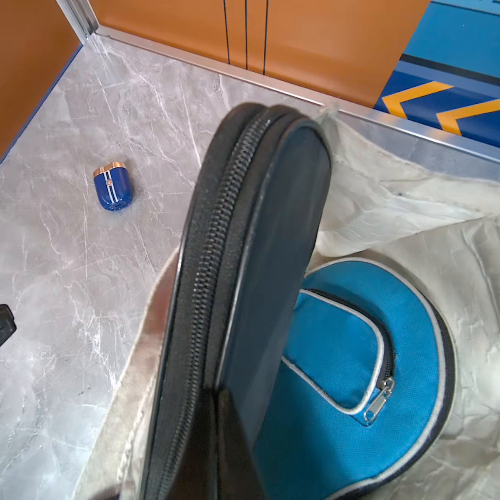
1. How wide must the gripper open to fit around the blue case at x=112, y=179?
Approximately 55 millimetres
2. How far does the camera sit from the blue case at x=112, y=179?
Approximately 448 millimetres
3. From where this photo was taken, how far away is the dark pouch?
Approximately 90 millimetres
